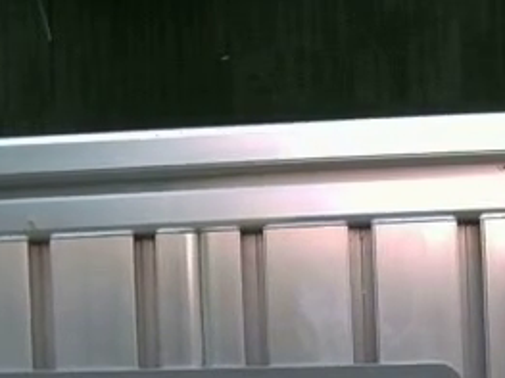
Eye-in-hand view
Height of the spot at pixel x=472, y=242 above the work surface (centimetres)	0.0
